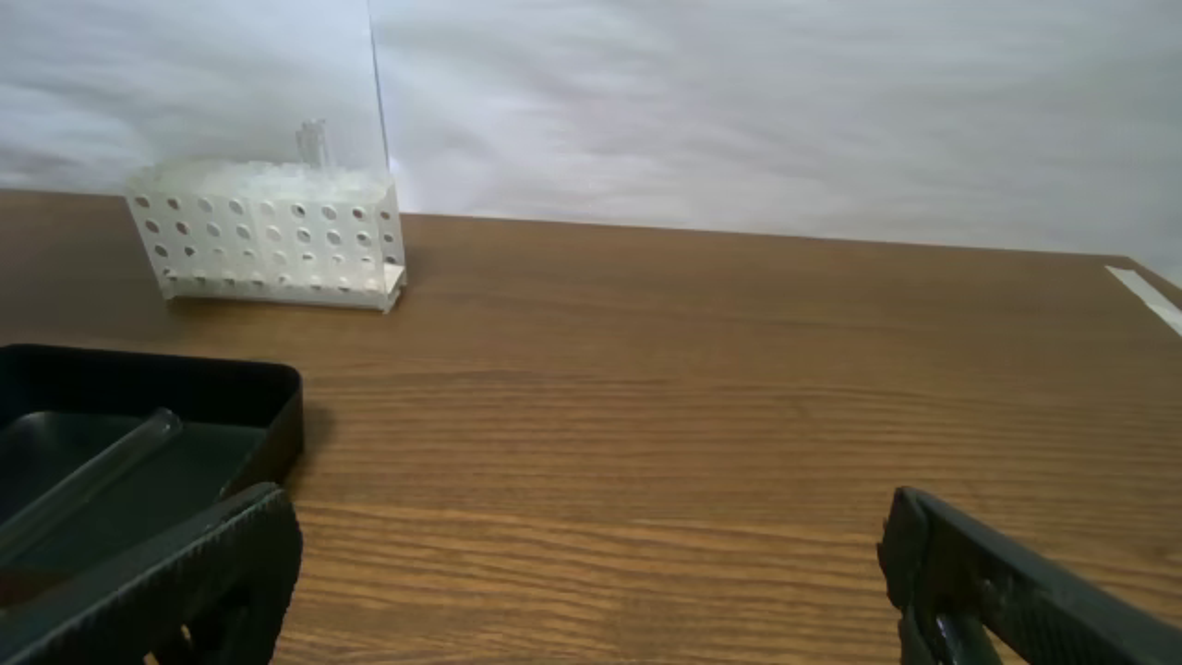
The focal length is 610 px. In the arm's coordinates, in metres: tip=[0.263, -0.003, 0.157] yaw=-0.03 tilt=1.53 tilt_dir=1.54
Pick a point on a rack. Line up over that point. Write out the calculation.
Rack: pixel (268, 233)
Going straight down, the gripper lands: below the image
Error right in the image ≈ -0.235 m
Error up in the image ≈ 0.343 m
Image right, in the arm's axes = (cos(yaw), sin(yaw)) = (cos(-0.03), sin(-0.03)) = (1.000, -0.030)
Image up, in the arm's axes = (-sin(yaw), cos(yaw)) = (0.030, 1.000)
Move = error right × image right + error up × image up = -0.235 × (1.000, -0.030) + 0.343 × (0.030, 1.000) = (-0.225, 0.350) m
Target = tip + move = (0.263, -0.003) + (-0.225, 0.350) = (0.038, 0.347) m
Distance to move = √((-0.225)² + 0.350²) = 0.416 m
Lined up before moving (within 0.02 m)? 0.416 ≥ 0.02, so no
